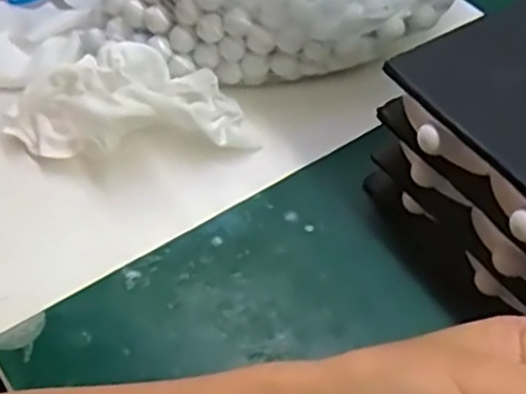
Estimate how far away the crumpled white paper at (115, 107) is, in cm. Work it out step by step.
Edge pixels: (3, 126), (243, 113)
Real size ~ 13.7 cm
Size in pixels = sqrt((243 - 3)**2 + (126 - 113)**2) = 240 px
Focal length ~ 720 px
Depth = focal length * real size / size in pixels = 720 * 13.7 / 240 = 41.1 cm
